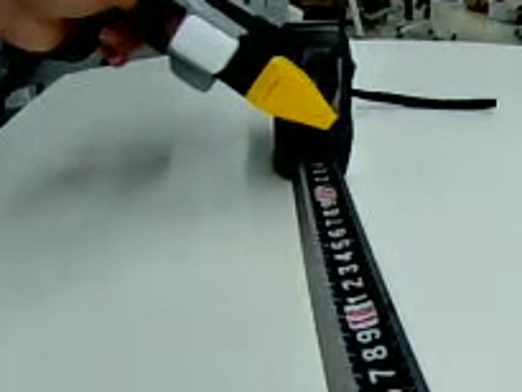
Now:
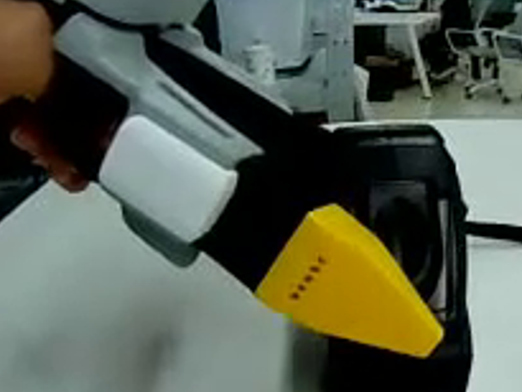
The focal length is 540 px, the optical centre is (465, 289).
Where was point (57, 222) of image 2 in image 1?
[65, 111]
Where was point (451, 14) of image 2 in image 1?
out of view
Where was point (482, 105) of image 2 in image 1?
[414, 44]
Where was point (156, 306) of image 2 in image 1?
[157, 142]
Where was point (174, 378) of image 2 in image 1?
[175, 169]
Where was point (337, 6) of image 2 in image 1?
out of view
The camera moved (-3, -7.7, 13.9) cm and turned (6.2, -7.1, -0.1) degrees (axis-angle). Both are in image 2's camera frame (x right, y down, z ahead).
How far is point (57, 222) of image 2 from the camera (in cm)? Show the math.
Same point in image 1: (65, 111)
Lens distortion: too large to triangulate
Depth by eye ≈ 31.1 cm
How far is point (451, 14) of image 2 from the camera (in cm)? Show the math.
Same point in image 1: out of view, so can't triangulate
Depth by eye ≈ 452.0 cm
